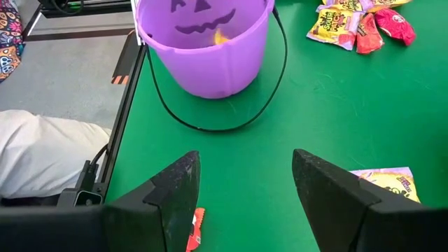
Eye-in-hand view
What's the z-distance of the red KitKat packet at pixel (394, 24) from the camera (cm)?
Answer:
about 36.7 cm
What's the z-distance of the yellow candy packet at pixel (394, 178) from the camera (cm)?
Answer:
about 27.8 cm
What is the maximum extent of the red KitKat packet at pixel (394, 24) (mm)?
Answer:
about 74 mm
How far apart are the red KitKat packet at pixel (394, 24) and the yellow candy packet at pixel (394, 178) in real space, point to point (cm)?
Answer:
about 25.7 cm
